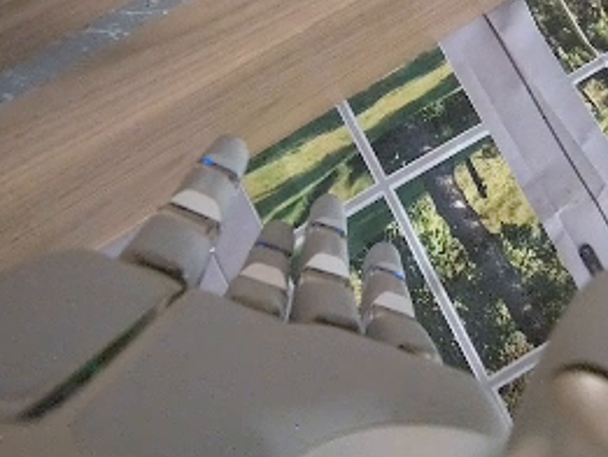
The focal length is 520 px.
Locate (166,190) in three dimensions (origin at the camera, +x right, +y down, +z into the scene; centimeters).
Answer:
(-10.6, -3.0, 46.1)

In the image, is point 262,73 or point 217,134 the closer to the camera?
point 262,73

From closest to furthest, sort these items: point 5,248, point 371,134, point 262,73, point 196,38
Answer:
point 196,38
point 262,73
point 5,248
point 371,134

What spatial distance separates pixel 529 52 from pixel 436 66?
0.098 metres

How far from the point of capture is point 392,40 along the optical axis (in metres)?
0.428

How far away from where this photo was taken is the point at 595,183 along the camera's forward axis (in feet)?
1.484

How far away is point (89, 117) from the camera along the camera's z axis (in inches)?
11.92

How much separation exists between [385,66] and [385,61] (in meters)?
0.011

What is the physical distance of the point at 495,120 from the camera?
18.96 inches

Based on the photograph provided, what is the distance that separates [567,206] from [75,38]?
0.410 meters

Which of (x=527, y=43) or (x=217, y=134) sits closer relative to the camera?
(x=217, y=134)

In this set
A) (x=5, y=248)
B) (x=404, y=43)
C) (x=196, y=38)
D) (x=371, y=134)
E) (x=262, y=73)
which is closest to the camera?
(x=196, y=38)

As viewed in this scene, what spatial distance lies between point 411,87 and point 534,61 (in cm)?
13.0

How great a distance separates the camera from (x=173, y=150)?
0.396 m

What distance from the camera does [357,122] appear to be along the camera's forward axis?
500 millimetres

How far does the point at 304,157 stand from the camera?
50.1 cm

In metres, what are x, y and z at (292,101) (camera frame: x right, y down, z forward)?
(-0.006, -0.095, 0.428)

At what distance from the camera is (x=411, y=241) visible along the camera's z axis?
482 millimetres

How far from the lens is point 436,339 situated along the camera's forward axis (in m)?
0.473

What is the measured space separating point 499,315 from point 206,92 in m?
0.311

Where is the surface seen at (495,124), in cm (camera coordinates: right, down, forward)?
(18.9, -9.5, 48.1)

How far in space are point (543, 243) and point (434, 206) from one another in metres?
0.110

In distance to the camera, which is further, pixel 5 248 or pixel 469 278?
pixel 469 278
